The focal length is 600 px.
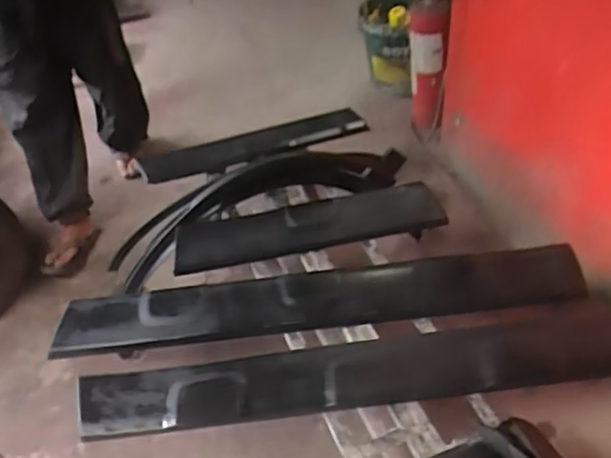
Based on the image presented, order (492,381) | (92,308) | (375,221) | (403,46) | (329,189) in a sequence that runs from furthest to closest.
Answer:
(403,46), (329,189), (375,221), (92,308), (492,381)

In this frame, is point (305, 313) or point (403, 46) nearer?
point (305, 313)

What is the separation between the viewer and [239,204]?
4.567ft

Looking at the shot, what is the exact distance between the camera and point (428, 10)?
73.31 inches

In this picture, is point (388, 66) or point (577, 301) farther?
point (388, 66)

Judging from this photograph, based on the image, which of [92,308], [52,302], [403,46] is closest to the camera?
[92,308]

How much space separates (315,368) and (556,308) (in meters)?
0.466

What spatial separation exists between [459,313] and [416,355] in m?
0.139

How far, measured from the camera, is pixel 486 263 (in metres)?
1.184

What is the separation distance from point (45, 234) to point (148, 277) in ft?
1.524

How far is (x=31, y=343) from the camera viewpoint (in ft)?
5.321

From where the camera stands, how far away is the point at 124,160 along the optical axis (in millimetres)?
2016

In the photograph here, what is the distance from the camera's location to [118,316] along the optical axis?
116.2 cm

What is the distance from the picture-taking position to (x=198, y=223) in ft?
4.437

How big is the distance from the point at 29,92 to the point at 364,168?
0.928 meters

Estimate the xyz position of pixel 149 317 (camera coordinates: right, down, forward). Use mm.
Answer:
(-300, 170, 1160)

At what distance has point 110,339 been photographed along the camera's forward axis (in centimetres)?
113.6

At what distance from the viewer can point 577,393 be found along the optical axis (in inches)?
51.28

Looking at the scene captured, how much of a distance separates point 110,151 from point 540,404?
157.6cm

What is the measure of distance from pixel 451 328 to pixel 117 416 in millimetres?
614

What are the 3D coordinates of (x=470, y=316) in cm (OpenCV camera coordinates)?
(31.2, 16.5, 114.1)

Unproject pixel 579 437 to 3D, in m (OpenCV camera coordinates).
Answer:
(0.581, 0.442, 1.277)

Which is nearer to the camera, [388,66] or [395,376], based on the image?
[395,376]
